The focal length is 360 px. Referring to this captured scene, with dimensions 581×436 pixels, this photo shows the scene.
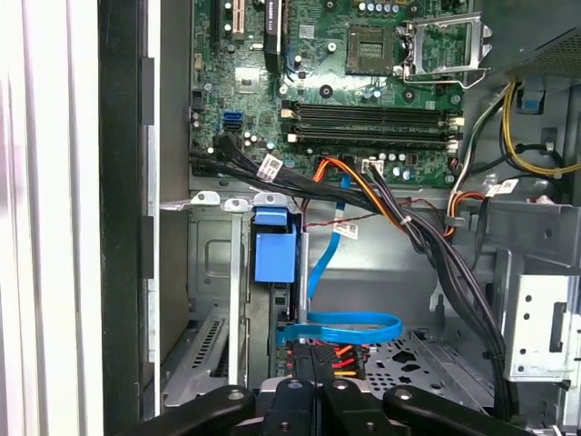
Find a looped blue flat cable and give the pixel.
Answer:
[349,323]

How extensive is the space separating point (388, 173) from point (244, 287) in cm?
19.3

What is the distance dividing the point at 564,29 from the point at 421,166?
13.9cm

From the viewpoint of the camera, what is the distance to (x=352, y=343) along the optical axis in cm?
21.5

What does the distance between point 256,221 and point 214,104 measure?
178 mm

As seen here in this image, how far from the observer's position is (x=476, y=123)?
1.075 feet

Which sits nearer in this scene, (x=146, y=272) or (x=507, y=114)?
(x=146, y=272)

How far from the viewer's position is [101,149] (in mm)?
170

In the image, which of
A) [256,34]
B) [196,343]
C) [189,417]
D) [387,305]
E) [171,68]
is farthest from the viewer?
[387,305]

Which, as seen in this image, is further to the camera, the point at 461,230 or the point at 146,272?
the point at 461,230

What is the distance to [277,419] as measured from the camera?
3.98 inches

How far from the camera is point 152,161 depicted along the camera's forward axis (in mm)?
178

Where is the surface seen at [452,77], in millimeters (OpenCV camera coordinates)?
(147, -130, 320)

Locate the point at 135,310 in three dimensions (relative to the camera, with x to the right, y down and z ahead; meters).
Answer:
(-0.076, 0.043, 0.178)

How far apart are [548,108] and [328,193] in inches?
9.59

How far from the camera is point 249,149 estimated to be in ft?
1.067

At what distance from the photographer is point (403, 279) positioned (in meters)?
0.361

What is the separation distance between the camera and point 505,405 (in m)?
0.223
